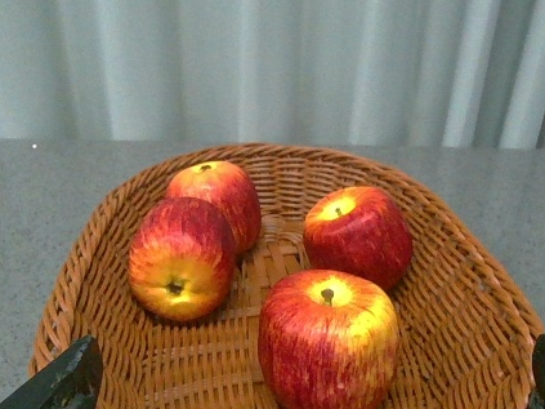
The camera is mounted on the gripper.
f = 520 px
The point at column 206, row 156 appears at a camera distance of seventeen inches.
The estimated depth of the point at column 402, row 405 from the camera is ten inches.
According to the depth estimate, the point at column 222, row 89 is twenty-six inches from the camera.
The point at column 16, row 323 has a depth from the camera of thirteen inches.
